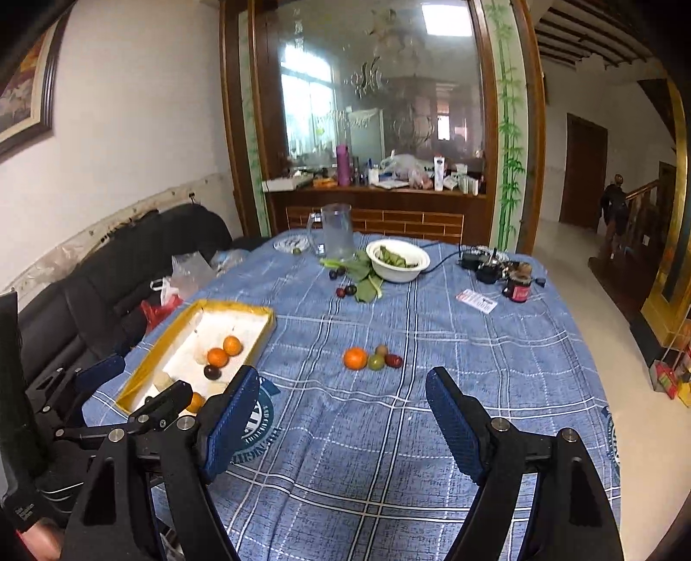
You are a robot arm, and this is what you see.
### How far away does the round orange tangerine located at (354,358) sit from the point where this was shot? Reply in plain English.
About 15 inches from the camera.

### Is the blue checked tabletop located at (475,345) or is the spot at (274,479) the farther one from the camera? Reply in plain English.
It's the blue checked tabletop located at (475,345).

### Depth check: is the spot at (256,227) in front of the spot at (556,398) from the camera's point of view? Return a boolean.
False

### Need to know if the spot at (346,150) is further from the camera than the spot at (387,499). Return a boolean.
True

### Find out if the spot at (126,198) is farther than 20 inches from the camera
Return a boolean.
True

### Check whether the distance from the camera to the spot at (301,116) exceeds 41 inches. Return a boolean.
True

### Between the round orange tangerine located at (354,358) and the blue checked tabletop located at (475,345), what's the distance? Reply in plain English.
The distance is about 8 inches.

